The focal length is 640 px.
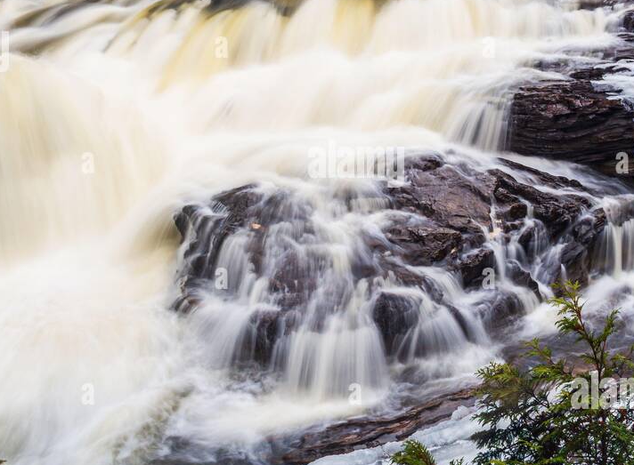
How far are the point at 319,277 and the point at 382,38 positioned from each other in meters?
6.03

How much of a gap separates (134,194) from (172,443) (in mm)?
4433

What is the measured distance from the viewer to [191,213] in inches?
327

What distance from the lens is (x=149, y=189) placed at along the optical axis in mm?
9535

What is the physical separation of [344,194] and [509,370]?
495 cm

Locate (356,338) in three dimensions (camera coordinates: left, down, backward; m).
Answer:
(-0.43, 1.11, -6.77)

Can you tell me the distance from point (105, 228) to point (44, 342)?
7.42 feet

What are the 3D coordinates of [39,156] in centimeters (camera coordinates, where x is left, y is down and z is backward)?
(411, -115, -980)

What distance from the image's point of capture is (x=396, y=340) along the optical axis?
6801mm

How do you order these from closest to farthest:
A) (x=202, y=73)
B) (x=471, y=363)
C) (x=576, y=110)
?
(x=471, y=363) → (x=576, y=110) → (x=202, y=73)

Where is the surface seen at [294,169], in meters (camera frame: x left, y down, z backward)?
(0.30, -0.87, -8.80)

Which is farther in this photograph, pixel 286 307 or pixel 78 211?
pixel 78 211

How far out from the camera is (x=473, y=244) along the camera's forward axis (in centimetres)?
742

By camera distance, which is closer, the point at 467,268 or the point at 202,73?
the point at 467,268

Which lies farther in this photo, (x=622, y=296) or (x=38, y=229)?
(x=38, y=229)

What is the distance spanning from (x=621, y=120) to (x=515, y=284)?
3.04m

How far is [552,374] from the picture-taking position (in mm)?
3017

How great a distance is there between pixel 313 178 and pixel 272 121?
2.10 meters

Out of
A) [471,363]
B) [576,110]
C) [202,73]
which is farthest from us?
[202,73]

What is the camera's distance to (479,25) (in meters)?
11.5

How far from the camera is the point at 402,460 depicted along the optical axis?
315 centimetres

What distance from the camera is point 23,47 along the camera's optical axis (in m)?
11.9

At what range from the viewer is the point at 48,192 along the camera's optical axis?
9.52m
